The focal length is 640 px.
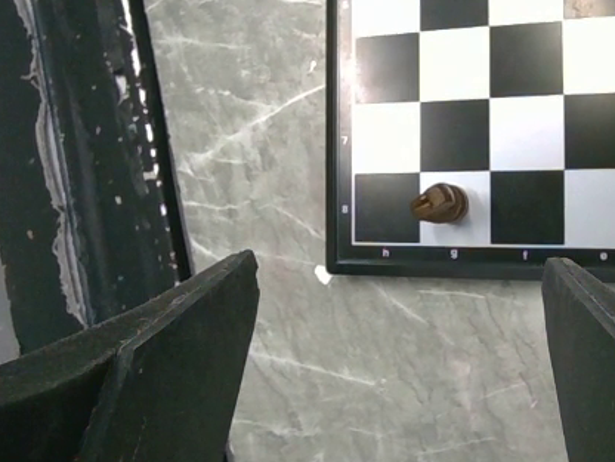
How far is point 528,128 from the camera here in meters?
0.26

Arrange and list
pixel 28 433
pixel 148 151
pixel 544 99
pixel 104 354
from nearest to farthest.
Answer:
pixel 28 433, pixel 104 354, pixel 544 99, pixel 148 151

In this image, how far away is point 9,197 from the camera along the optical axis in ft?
1.33

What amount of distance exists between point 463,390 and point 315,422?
3.07 inches

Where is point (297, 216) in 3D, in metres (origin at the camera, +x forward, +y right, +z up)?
(0.328, -0.004, 0.007)

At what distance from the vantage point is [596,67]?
9.68 inches

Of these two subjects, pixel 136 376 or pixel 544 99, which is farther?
pixel 544 99

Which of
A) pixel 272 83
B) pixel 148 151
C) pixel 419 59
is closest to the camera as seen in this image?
pixel 419 59

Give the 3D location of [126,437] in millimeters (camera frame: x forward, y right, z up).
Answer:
(93, -24, -27)

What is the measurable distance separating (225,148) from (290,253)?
66 mm

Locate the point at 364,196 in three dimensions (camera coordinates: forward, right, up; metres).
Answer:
(0.294, 0.027, 0.016)

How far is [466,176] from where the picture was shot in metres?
0.27

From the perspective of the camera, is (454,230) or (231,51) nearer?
(454,230)

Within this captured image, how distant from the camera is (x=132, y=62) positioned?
0.37 meters

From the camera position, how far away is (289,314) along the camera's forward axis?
33.2 centimetres

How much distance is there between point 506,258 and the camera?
0.27 metres

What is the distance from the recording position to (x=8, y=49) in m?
0.40

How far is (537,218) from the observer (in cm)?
26.0

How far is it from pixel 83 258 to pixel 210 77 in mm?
125

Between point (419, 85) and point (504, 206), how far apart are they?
0.218ft

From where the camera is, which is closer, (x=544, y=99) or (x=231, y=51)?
(x=544, y=99)

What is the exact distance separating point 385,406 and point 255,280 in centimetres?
18.1

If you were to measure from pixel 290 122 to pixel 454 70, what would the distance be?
9.2 centimetres
